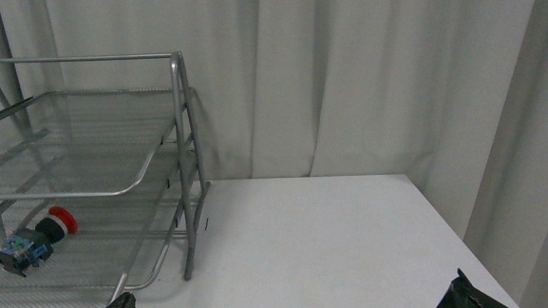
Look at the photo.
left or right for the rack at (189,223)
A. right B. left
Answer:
B
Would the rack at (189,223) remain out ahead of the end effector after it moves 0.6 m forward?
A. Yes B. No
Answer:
B
